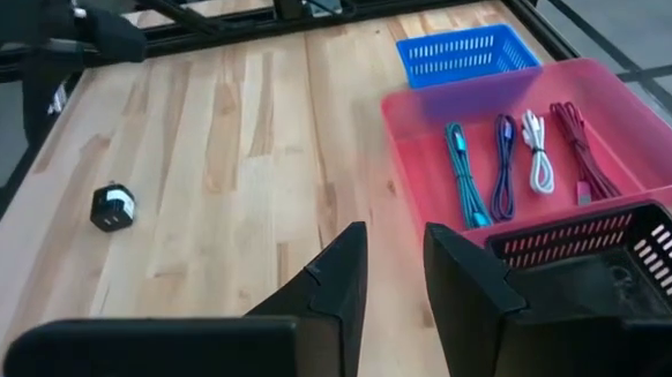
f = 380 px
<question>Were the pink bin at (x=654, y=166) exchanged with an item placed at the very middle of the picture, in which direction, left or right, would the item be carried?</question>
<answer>right</answer>
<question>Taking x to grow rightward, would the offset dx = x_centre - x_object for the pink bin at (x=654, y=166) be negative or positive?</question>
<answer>negative</answer>
